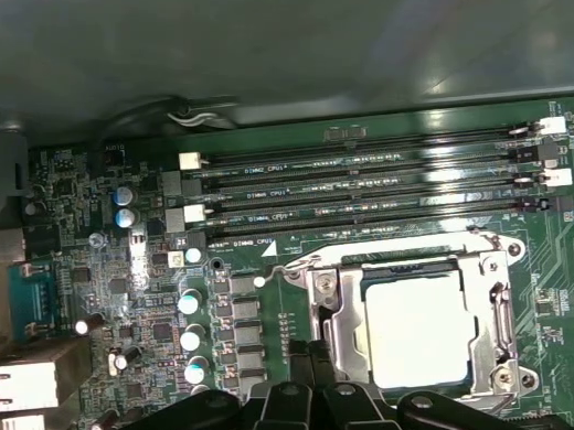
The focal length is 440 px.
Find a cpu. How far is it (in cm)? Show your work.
Location: (417, 341)
Endpoints: (369, 338), (472, 323)
Size in the image = sqrt((472 - 369)**2 + (338 - 323)**2) = 104 px
Actual size ~ 4.3 cm
Distance from the camera = focal length * actual size / size in the image = 440 * 4.3 / 104 = 18.2 cm
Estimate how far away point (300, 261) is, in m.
0.18
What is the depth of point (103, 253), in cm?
18.6
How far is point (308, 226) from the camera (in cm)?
18.5
